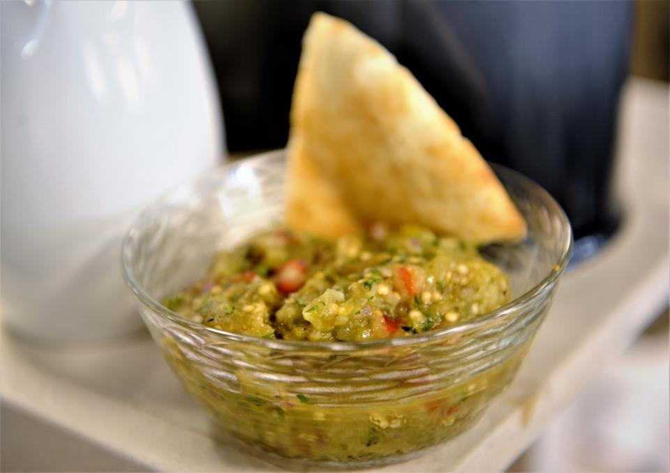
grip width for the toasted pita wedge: 0.055 m.
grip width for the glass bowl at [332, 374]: 0.095 m.
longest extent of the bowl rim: 0.105 m.
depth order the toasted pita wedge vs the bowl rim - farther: The toasted pita wedge.
